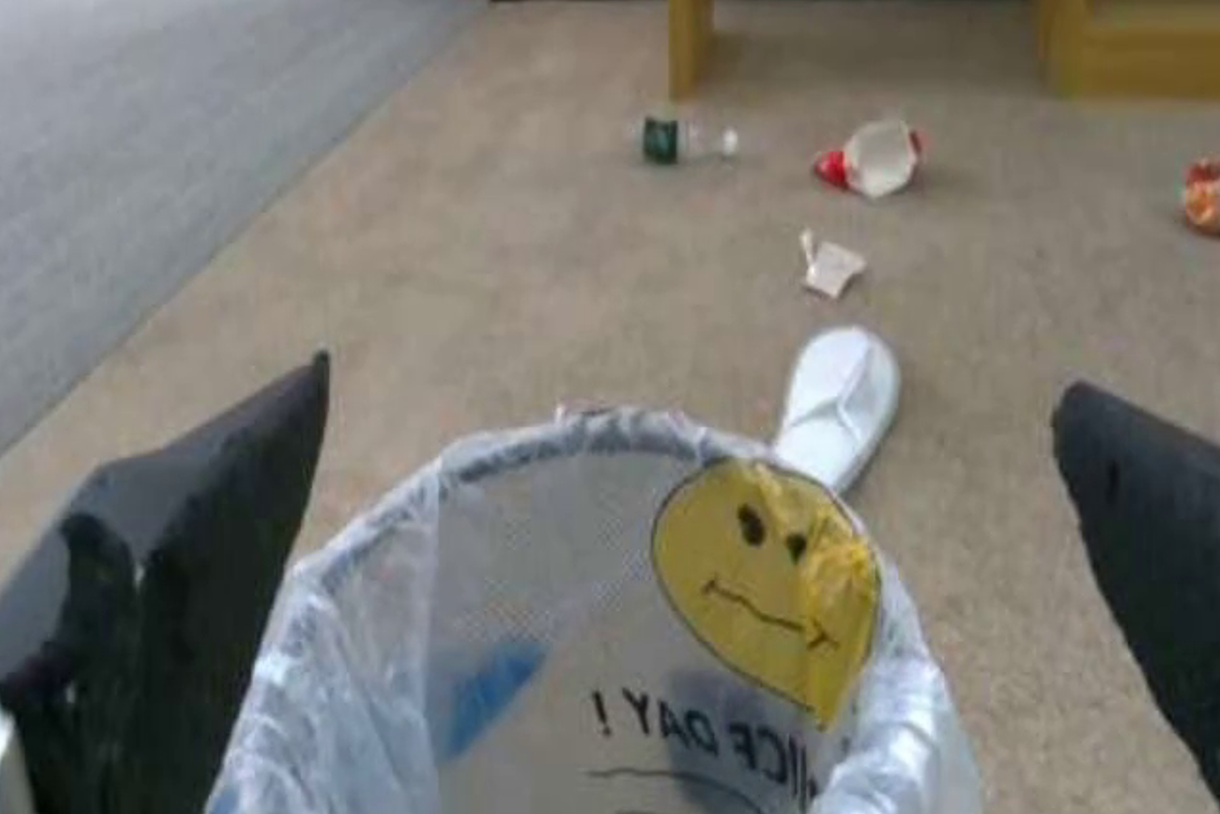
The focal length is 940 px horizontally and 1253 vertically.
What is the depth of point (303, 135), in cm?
166.8
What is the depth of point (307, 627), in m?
0.358
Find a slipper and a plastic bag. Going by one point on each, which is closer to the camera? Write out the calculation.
Slipper: pixel (843, 385), depth ≈ 89.4 cm
Plastic bag: pixel (600, 740), depth ≈ 48.3 cm
Depths: 48.3 < 89.4
Answer: plastic bag
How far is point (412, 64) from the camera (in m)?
1.950
